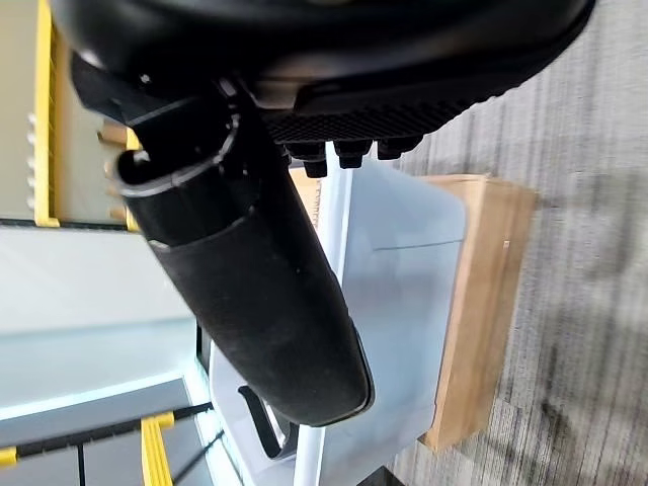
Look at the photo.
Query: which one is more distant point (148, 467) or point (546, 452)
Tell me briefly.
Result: Point (148, 467), by depth.
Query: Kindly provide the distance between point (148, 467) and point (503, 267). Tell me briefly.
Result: Roughly 1068 mm in a straight line.
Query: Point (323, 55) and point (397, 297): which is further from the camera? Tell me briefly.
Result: I think point (397, 297).
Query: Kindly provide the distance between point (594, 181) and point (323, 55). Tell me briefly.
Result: Straight line: 629 mm.
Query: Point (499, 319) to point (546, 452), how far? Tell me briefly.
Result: Close to 247 mm.
